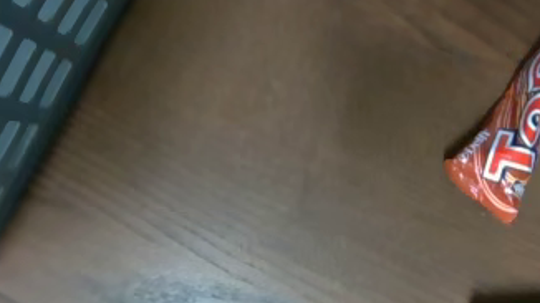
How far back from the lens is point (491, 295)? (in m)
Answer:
Roughly 0.314 metres from the viewpoint.
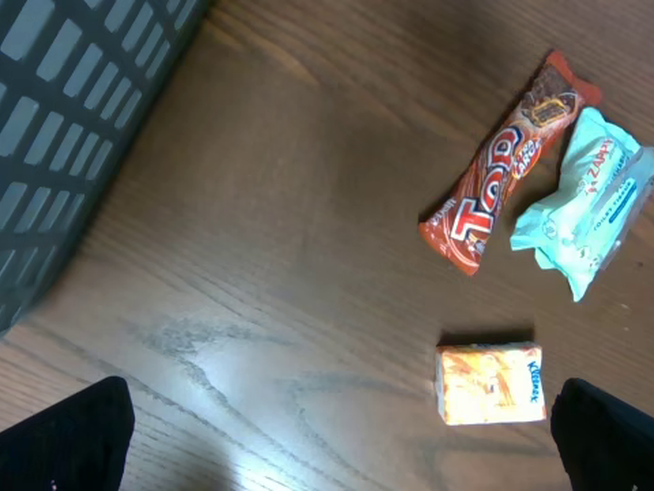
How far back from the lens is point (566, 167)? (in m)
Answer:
Roughly 0.317 metres from the viewpoint.
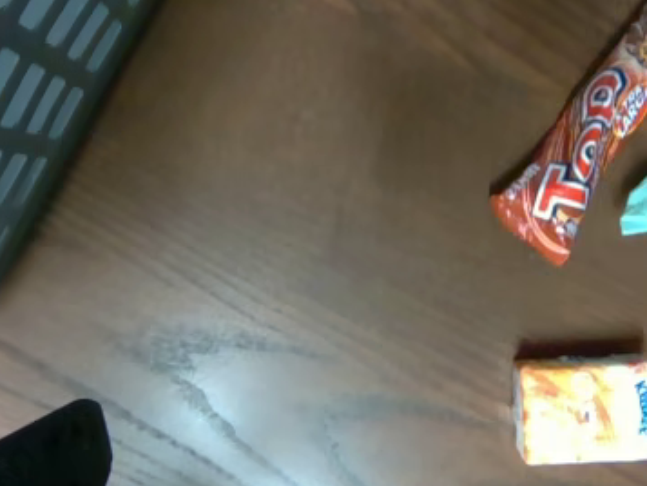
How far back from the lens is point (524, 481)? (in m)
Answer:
Roughly 0.329 metres from the viewpoint.
